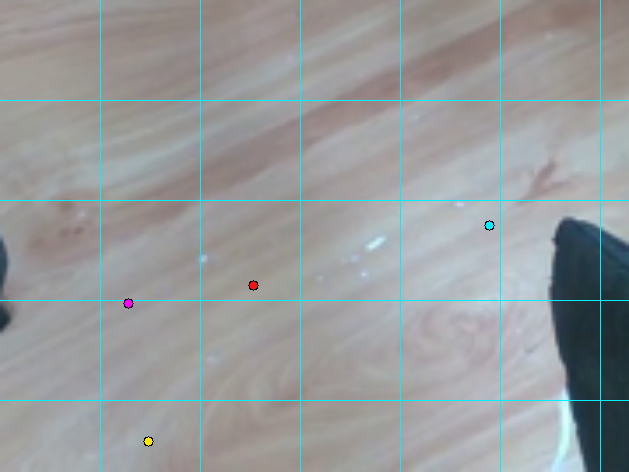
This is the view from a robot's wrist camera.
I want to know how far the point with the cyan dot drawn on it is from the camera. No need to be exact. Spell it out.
Forty-one centimetres.
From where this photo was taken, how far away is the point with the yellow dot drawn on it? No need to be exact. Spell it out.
Thirty-nine centimetres.
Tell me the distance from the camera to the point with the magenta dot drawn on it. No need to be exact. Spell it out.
Thirty-nine centimetres.
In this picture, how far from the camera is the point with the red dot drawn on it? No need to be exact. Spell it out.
Thirty-nine centimetres.
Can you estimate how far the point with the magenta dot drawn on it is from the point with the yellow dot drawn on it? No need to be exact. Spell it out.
Five centimetres.
